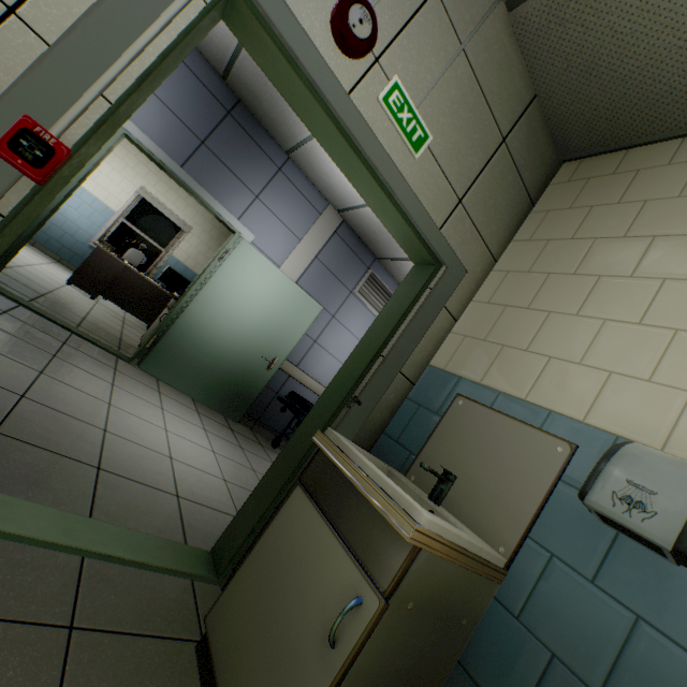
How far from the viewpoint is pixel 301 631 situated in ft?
3.44

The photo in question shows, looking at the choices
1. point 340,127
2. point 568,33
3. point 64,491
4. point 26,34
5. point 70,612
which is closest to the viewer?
point 26,34

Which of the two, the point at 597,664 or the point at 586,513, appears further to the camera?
the point at 586,513

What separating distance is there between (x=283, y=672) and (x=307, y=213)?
474cm

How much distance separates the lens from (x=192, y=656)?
1301 millimetres

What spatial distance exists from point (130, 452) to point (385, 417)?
1743mm

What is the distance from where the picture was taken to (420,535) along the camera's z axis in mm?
948

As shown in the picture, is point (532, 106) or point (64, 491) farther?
point (532, 106)

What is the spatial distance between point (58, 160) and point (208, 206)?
11.2 ft

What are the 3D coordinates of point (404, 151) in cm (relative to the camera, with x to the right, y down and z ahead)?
(30, -96, 171)

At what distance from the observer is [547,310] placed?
1.79 metres

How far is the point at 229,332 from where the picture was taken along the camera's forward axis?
4.48m

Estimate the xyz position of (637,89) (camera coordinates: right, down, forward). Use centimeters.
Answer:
(152, -132, 178)

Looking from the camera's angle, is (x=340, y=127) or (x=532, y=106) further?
(x=532, y=106)

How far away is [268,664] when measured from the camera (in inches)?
41.6

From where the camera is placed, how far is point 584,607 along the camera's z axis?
1.10m

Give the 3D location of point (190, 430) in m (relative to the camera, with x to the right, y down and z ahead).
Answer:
(-1.52, 0.87, 3.42)

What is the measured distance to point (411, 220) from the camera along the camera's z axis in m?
1.83

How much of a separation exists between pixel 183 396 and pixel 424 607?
157 inches

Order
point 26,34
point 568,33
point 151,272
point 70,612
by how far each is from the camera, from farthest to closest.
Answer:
point 151,272 > point 568,33 > point 70,612 > point 26,34

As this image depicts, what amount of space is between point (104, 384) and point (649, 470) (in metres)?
3.67

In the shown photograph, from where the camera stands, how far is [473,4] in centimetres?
173

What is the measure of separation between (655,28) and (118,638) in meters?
3.31
